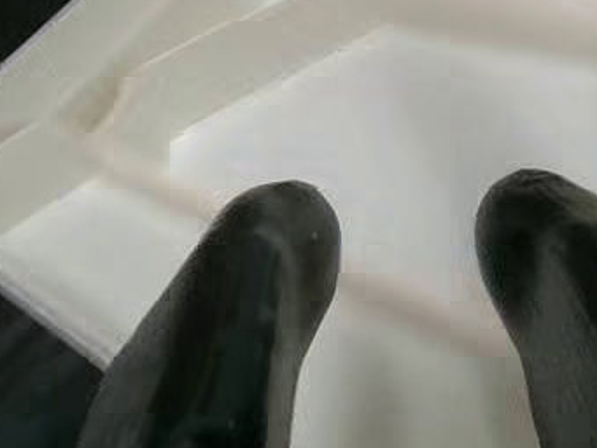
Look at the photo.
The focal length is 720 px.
Operator: I'm wondering how far the spot at pixel (193, 118) is from the spot at pixel (312, 298). Give it in centimetres. Number only.
Robot: 15
Operator: Please estimate how far the spot at pixel (226, 256) lies from the spot at pixel (592, 361). Give it in centimetres. Number only.
Robot: 4
Operator: Estimate the true distance between the spot at pixel (186, 139) and the spot at pixel (517, 303). Give it in centimetres. Number only.
Robot: 15
Operator: Which lies at the greater depth: the spot at pixel (193, 118) or the spot at pixel (226, 256)?
Robot: spot at pixel (193, 118)
Operator: Estimate the camera's range to the spot at pixel (517, 303). Give it in centimetres. Number only.
Robot: 9
